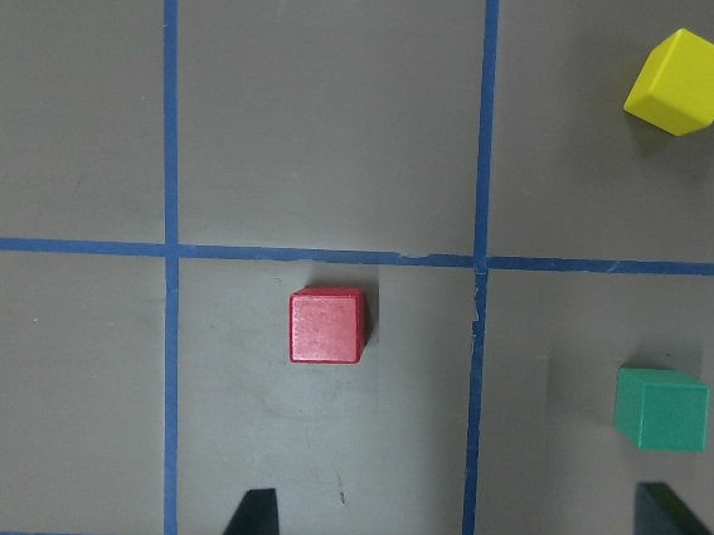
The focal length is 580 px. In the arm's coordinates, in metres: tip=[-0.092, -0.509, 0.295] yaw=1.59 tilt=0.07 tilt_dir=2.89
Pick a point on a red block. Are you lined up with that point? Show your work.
Red block: pixel (329, 315)
Going straight down, the gripper lands at: (418, 343)
Error right in the picture: about -0.063 m
Error up in the picture: about 0.029 m
Picture right, in the arm's axes = (cos(yaw), sin(yaw)) = (cos(1.59), sin(1.59)) = (-0.019, 1.000)
Picture up, in the arm's axes = (-sin(yaw), cos(yaw)) = (-1.000, -0.019)
Move = error right * picture right + error up * picture up = -0.063 * (-0.019, 1.000) + 0.029 * (-1.000, -0.019) = (-0.028, -0.064) m
Goal = tip + move = (-0.092, -0.509) + (-0.028, -0.064) = (-0.120, -0.573) m
Length of the move = sqrt((-0.028)^2 + (-0.064)^2) = 0.070 m
Lined up (within 0.02 m)? 0.070 >= 0.02, so no
